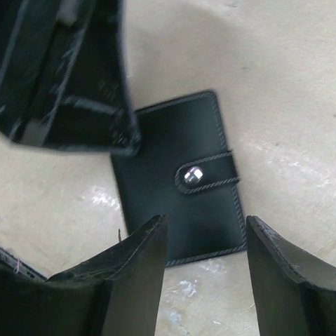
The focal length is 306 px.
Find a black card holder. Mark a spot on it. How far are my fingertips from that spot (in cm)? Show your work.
Where the fingertips would meet: pixel (205, 225), depth ~ 14.8 cm
Black card holder: pixel (187, 203), depth ~ 20.0 cm
Forward = object depth - fingertip depth = 20.0 - 14.8 = 5.2 cm
Right of the fingertips ~ -1.3 cm
Down from the fingertips ~ -0.6 cm
Distance = sqrt(forward**2 + right**2 + down**2) = sqrt(5.2**2 + (-1.3)**2 + (-0.6)**2) = 5.4 cm
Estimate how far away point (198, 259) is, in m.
0.203
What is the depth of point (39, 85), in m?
0.109
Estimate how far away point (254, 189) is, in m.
0.207
